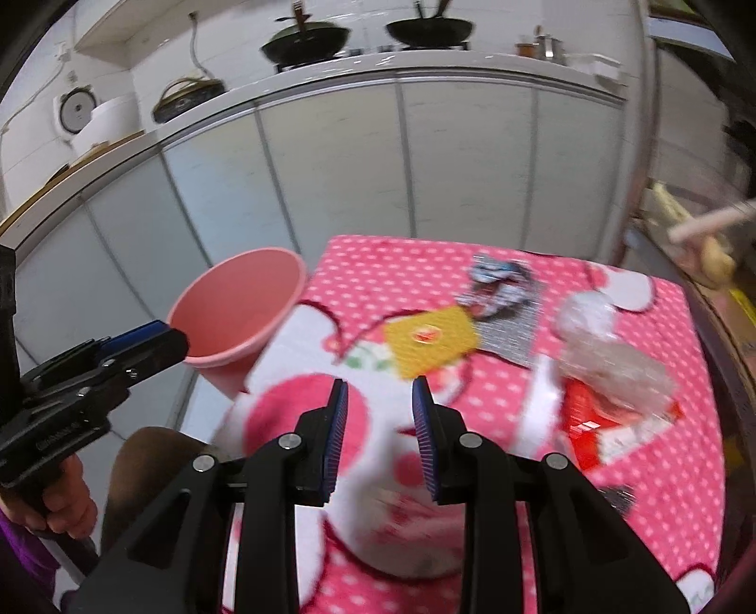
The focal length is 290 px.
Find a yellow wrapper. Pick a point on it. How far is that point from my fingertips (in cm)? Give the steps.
Where the fingertips would meet: pixel (381, 391), depth ≈ 12.9 cm
Yellow wrapper: pixel (424, 342), depth ≈ 24.2 cm
Ahead = object depth − fingertip depth = 24.2 − 12.9 = 11.3 cm
Right of the fingertips ≈ 3.7 cm
Down from the fingertips ≈ -1.1 cm
Total distance = √(ahead² + right² + down²) = √(11.3² + 3.7² + (-1.1)²) = 11.9 cm
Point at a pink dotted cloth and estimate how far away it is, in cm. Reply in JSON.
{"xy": [366, 280], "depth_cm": 34.4}
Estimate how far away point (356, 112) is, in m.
0.646
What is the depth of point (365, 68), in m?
0.549
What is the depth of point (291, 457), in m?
0.071
